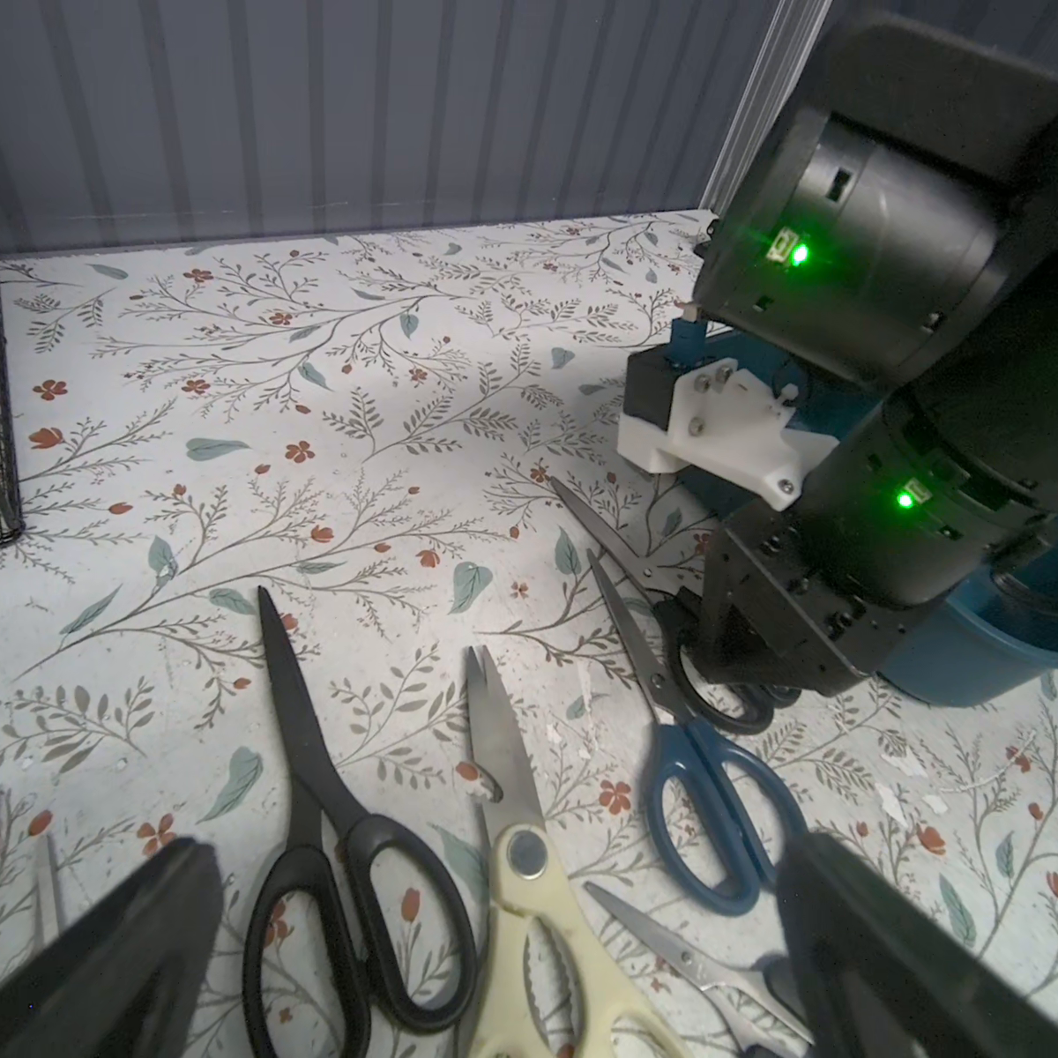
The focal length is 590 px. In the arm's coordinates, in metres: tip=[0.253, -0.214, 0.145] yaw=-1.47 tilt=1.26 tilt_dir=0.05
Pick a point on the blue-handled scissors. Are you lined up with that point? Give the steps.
Blue-handled scissors: pixel (689, 755)
Where the gripper would land if lowered vertically: (428, 1008)
Error right in the image ≈ 0.105 m
Error up in the image ≈ 0.082 m
Image right, in the arm's axes = (cos(yaw), sin(yaw)) = (cos(-1.47), sin(-1.47)) = (0.101, -0.995)
Image up, in the arm's axes = (-sin(yaw), cos(yaw)) = (0.995, 0.101)
Move = error right × image right + error up × image up = 0.105 × (0.101, -0.995) + 0.082 × (0.995, 0.101) = (0.092, -0.096) m
Goal = tip + move = (0.253, -0.214) + (0.092, -0.096) = (0.345, -0.310) m
Distance to move = √(0.092² + (-0.096)²) = 0.133 m
Lined up (within 0.02 m)? 0.133 ≥ 0.02, so no
